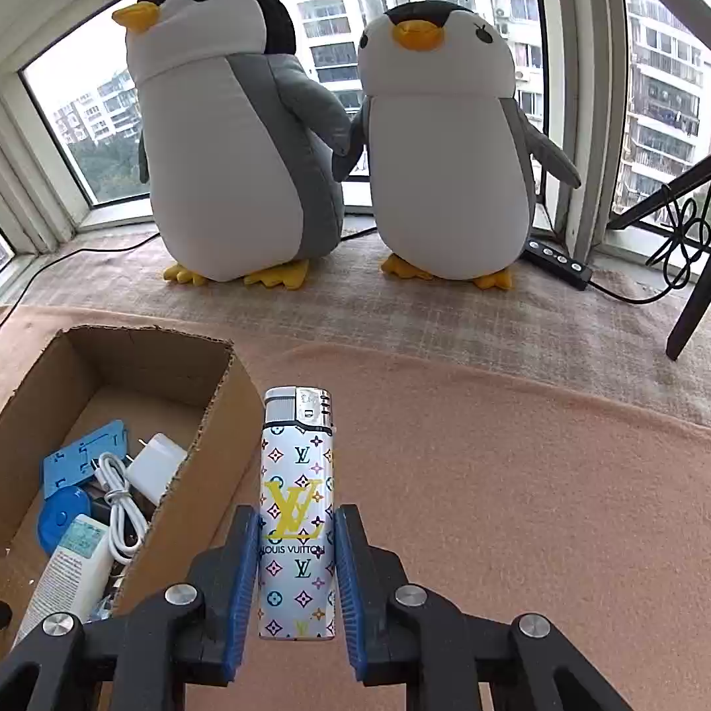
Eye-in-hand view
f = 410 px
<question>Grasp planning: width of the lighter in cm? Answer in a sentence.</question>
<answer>I'd put it at 2.1 cm.</answer>
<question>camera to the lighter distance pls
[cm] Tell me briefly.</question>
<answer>Roughly 11.1 cm.</answer>
